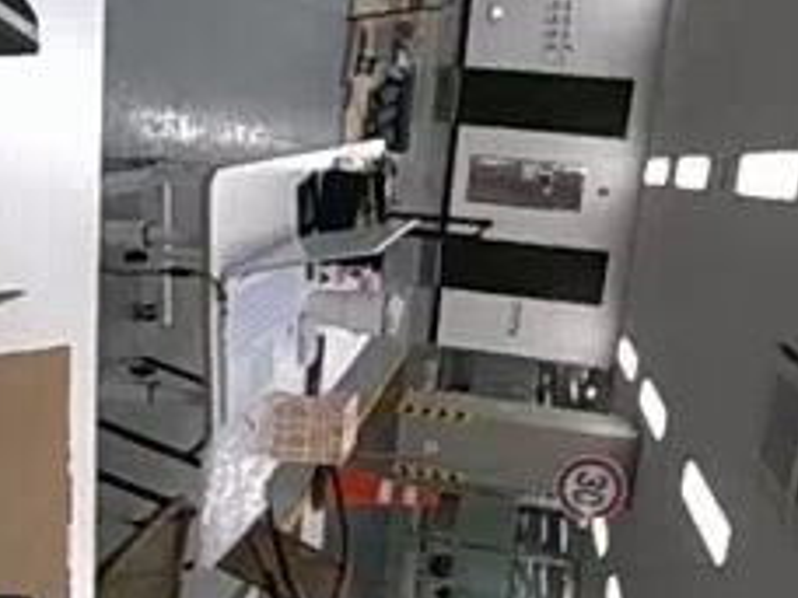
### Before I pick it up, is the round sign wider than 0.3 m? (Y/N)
Y

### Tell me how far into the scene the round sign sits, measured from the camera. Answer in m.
Judging by eye, the round sign is 4.93 m from the camera.

